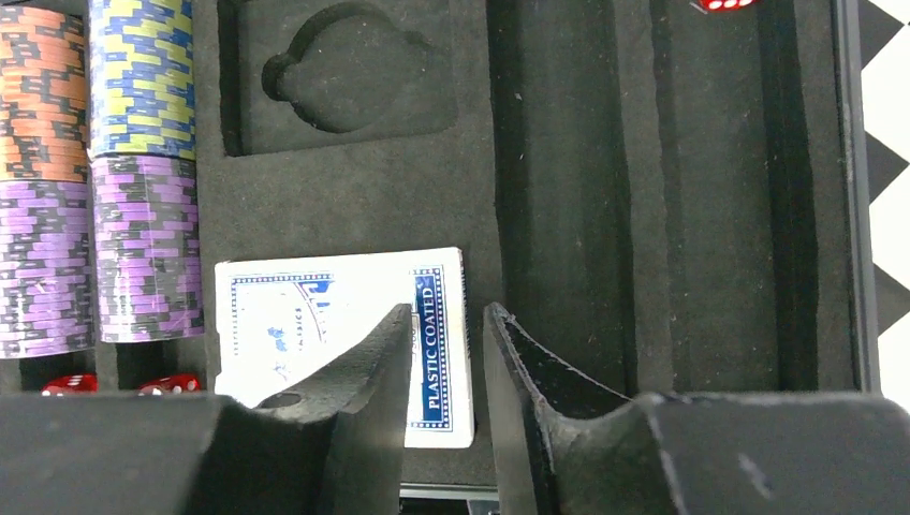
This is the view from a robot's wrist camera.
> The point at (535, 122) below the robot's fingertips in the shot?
No
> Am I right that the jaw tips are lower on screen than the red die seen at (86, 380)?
No
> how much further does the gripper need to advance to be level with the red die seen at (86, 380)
0.6 cm
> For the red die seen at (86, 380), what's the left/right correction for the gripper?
Left by 16.3 cm
